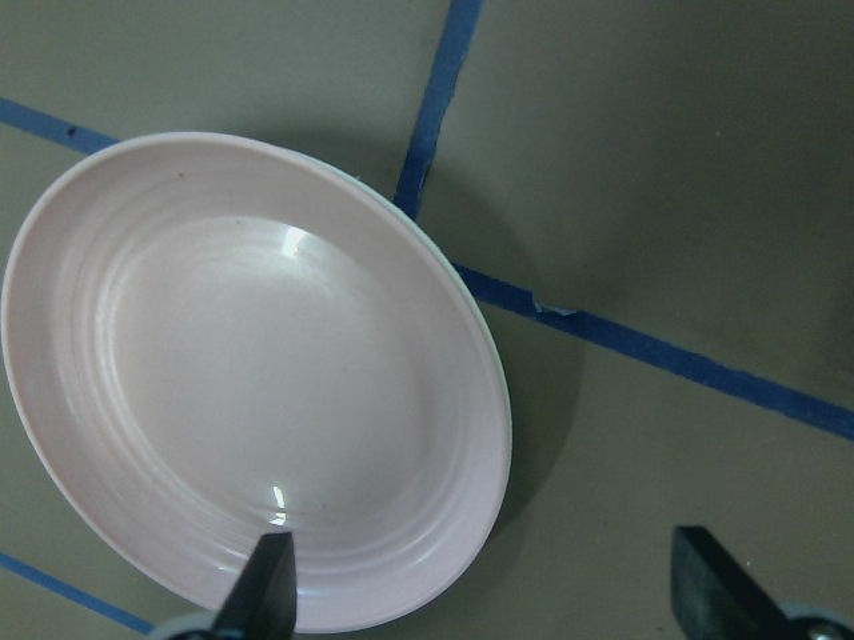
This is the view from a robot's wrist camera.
The up/down offset of the cream plate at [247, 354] from the tool axis, in the gripper's frame, is 1.3in up.
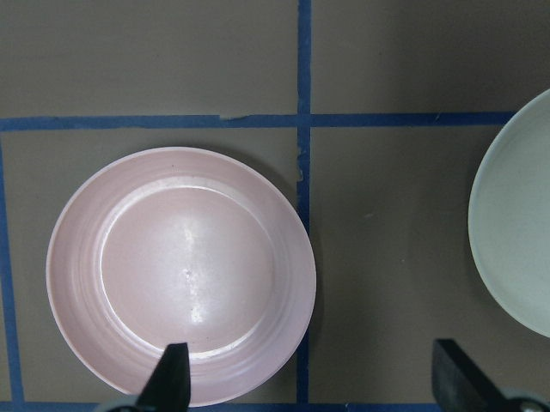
The up/down offset of the pink plate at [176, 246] from the tool axis, in the gripper's frame, is 0.3in up.
